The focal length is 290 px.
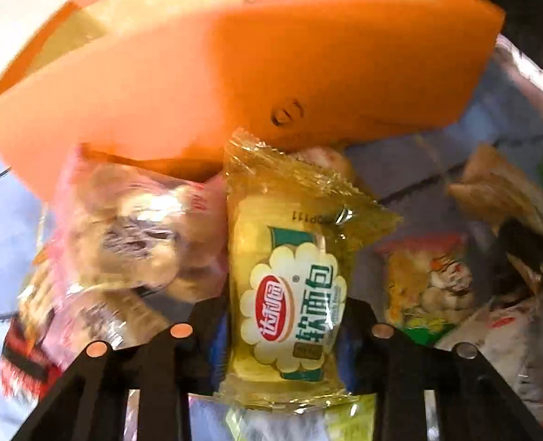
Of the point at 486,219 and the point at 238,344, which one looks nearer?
the point at 238,344

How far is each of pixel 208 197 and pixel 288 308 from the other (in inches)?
2.79

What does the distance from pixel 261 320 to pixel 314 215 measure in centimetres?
3.7

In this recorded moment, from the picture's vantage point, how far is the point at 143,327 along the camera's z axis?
11.4 centimetres

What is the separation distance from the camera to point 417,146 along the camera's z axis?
0.155 meters

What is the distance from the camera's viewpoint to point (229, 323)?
0.088 metres

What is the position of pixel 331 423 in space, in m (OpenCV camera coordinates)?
(0.024, 0.085, 0.095)

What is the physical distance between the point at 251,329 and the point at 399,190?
10.8 centimetres

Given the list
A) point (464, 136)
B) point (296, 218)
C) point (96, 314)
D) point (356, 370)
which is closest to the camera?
point (356, 370)

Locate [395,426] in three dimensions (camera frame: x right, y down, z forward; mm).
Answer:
(26, 45, 45)

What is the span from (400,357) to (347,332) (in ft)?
0.060

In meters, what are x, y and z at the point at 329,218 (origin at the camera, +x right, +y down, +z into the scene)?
(0.019, -0.001, 0.093)

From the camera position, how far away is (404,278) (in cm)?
12.4

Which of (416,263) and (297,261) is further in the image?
(416,263)

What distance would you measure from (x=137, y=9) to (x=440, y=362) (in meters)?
0.322

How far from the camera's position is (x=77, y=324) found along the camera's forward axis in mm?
111

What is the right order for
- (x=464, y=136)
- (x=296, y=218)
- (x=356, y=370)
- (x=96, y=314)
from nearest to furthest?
(x=356, y=370) < (x=296, y=218) < (x=96, y=314) < (x=464, y=136)

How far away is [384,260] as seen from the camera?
0.423 feet

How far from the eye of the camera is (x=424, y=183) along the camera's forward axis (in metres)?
0.144

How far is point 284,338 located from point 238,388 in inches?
1.01

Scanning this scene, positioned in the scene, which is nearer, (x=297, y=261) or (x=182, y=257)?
(x=297, y=261)

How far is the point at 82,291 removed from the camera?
11.4 cm

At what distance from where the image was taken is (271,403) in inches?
3.33
